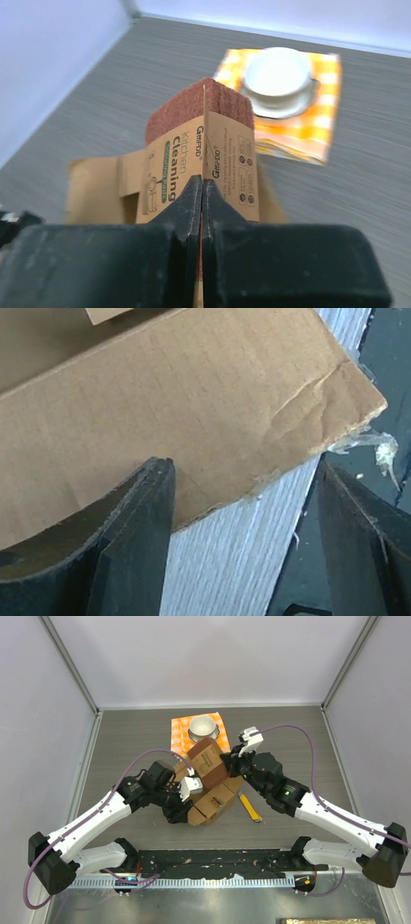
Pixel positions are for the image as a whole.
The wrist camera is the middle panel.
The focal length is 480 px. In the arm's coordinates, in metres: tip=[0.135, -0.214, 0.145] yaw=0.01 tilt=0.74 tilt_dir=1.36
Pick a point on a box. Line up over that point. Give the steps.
Box: pixel (169, 397)
Where the gripper would land: (234, 455)
Error right in the picture ≈ -0.022 m
Error up in the picture ≈ 0.019 m
Picture right, in the arm's axes = (cos(yaw), sin(yaw)) = (cos(0.01), sin(0.01)) = (1.000, 0.010)
Picture up, in the arm's axes = (-sin(yaw), cos(yaw)) = (-0.010, 1.000)
Move = error right × picture right + error up × picture up = -0.022 × (1.000, 0.010) + 0.019 × (-0.010, 1.000) = (-0.022, 0.019) m
Goal = tip + move = (0.135, -0.214) + (-0.022, 0.019) = (0.113, -0.195) m
Length of the move = √((-0.022)² + 0.019²) = 0.029 m
Already lined up (within 0.02 m)? 0.029 ≥ 0.02, so no
